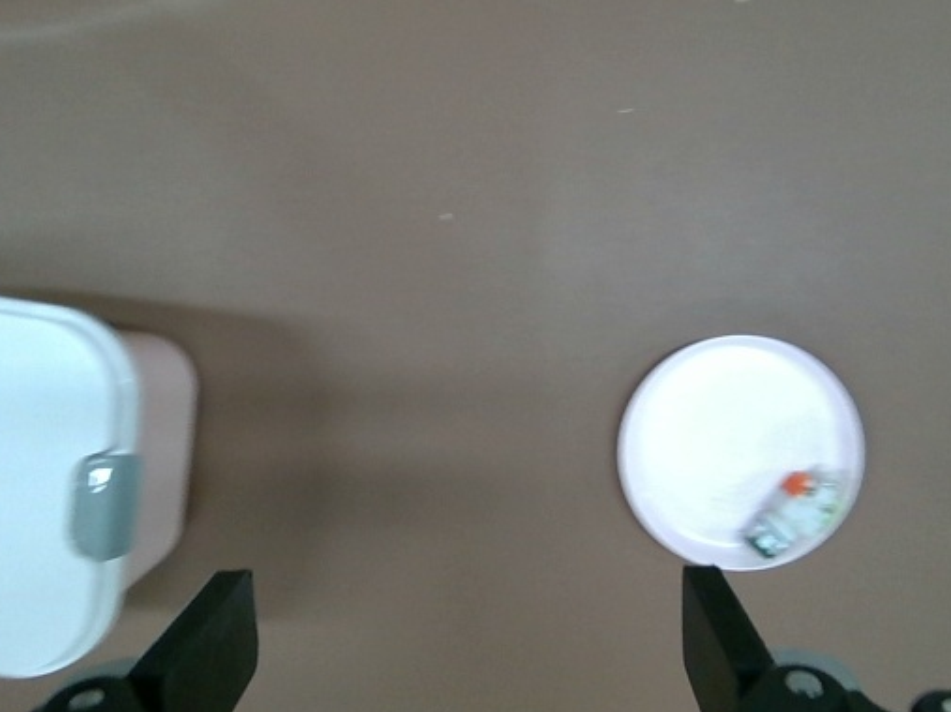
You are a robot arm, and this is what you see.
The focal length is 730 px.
Question: How far in front of the tool tip does the box @ column 6, row 501 sit along the tool axis, ignoring sideways offset?
Answer: Approximately 28.5 cm

Question: do i go right to grab the box @ column 6, row 501?
Answer: Nope

